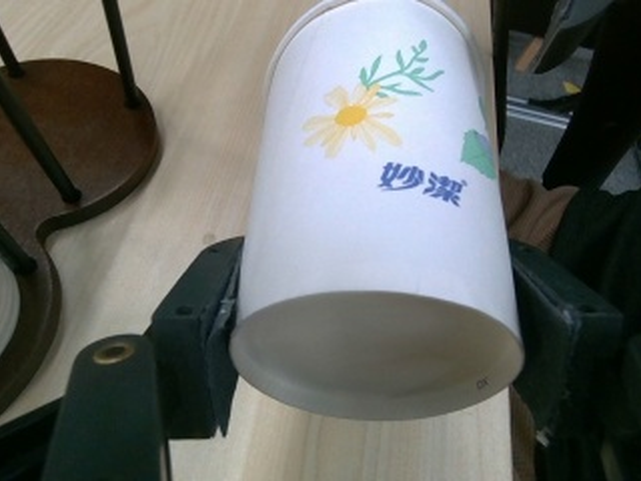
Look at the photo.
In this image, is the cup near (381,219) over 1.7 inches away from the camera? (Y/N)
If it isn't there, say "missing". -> Y
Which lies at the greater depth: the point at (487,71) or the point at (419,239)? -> the point at (487,71)
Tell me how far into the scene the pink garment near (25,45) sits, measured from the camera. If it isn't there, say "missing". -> missing
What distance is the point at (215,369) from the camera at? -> 2.9 inches
